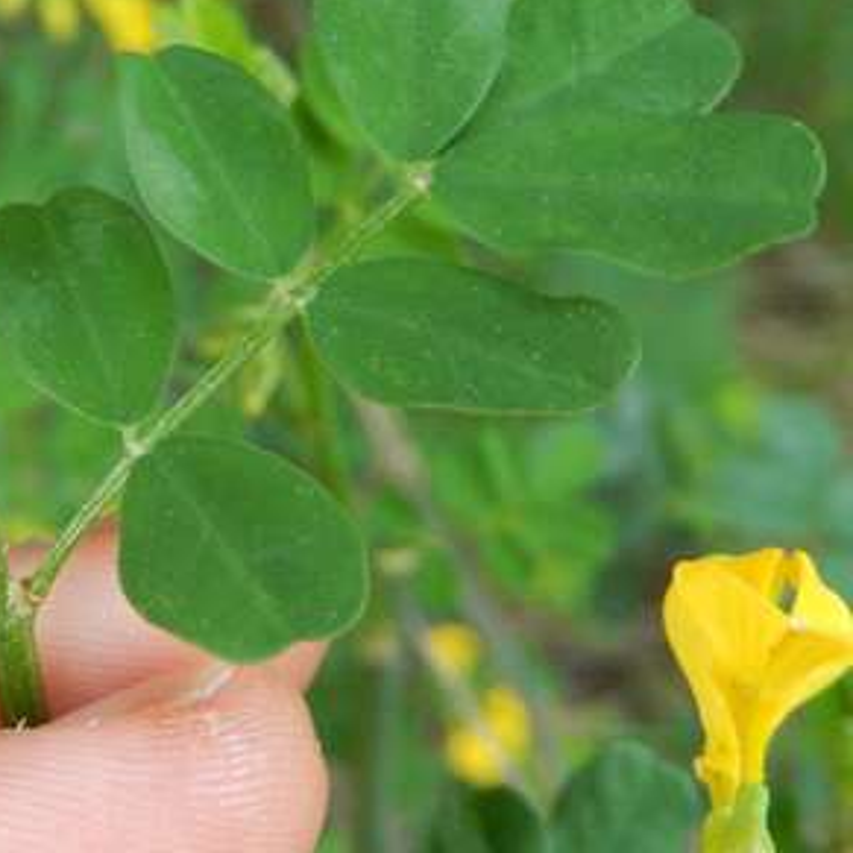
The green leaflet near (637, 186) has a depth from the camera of 17.4 cm.
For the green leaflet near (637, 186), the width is 0.8 cm.
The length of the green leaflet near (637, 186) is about 2.1 cm.
